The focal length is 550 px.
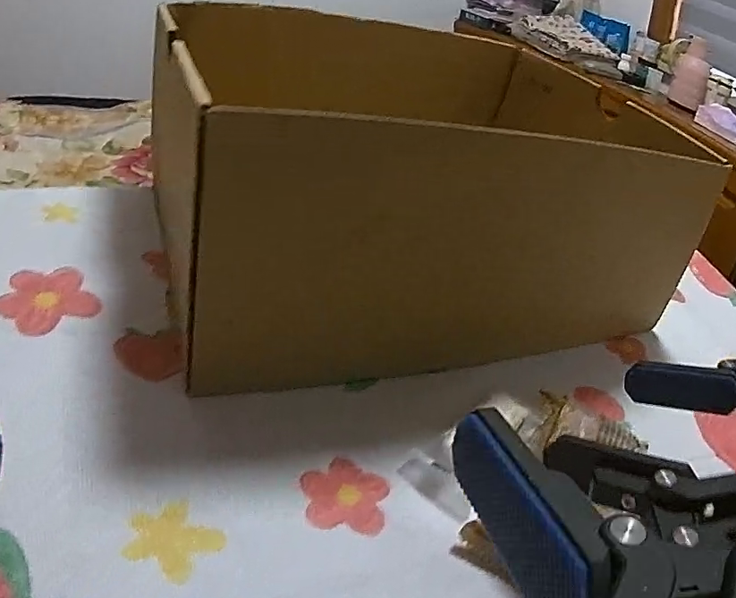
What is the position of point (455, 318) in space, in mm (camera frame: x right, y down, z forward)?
(39, 9, 242)

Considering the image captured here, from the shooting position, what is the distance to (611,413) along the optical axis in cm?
26.9

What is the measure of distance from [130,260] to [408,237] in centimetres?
16.4

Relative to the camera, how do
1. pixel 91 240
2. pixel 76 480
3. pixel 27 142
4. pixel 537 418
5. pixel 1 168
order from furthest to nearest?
pixel 27 142 > pixel 1 168 > pixel 91 240 > pixel 537 418 > pixel 76 480

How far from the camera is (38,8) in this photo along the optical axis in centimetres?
148.1

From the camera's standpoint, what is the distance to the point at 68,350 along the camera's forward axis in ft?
0.707

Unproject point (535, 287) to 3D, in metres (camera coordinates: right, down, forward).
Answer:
(0.080, -0.004, 0.252)

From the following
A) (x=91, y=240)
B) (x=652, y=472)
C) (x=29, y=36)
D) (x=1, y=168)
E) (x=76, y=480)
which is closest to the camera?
(x=652, y=472)

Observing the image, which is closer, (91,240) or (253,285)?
(253,285)

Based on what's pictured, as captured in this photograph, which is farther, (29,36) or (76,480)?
(29,36)

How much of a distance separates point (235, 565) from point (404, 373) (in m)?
0.122

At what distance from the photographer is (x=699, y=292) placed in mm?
413

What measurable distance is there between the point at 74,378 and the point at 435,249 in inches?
6.14

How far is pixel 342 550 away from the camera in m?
0.178

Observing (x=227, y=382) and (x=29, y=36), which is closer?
(x=227, y=382)

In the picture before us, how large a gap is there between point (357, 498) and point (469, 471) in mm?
98

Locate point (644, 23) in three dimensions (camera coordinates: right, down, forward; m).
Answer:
(1.137, -0.991, 1.741)

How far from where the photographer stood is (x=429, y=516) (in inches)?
7.81

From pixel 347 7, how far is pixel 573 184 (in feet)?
6.860

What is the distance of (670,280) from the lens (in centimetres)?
31.3

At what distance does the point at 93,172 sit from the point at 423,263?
90.6 centimetres

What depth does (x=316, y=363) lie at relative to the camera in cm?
22.8

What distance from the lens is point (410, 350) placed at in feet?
0.805
